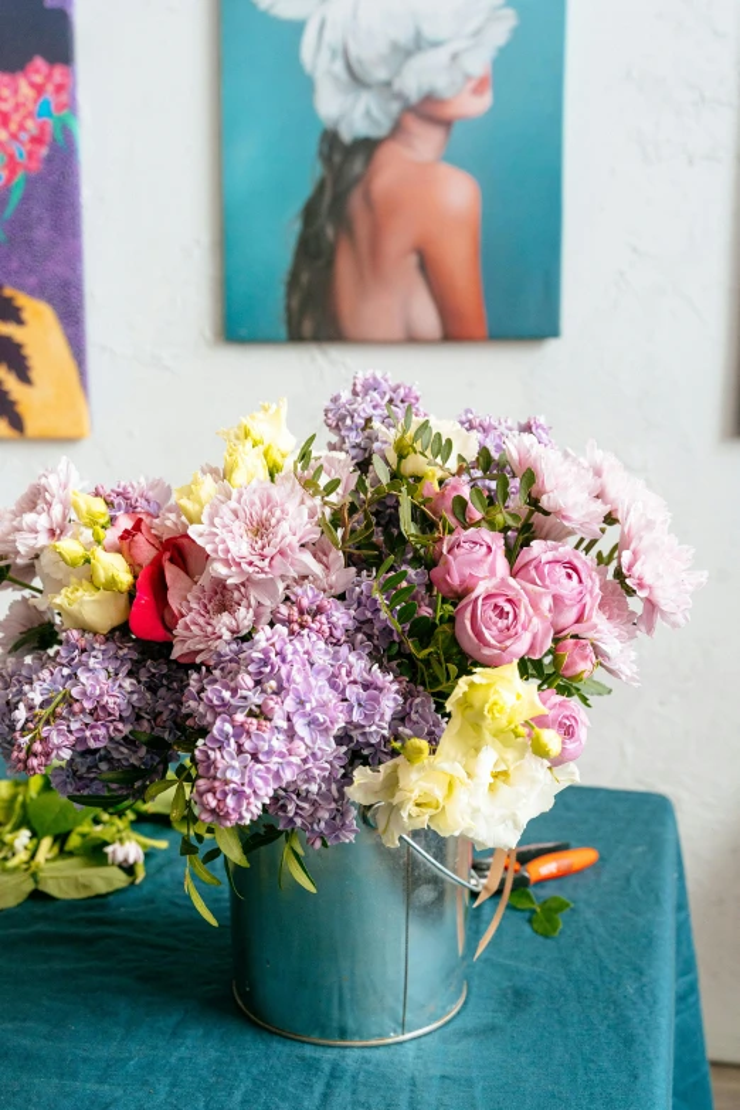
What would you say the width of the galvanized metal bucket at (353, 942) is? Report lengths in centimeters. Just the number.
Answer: 17.8
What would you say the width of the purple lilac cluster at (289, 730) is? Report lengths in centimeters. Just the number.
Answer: 14.3
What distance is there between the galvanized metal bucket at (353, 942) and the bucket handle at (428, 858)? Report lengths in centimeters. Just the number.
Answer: 9.7
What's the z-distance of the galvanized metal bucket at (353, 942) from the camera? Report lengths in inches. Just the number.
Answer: 45.9
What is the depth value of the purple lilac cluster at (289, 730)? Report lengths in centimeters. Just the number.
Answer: 102.2
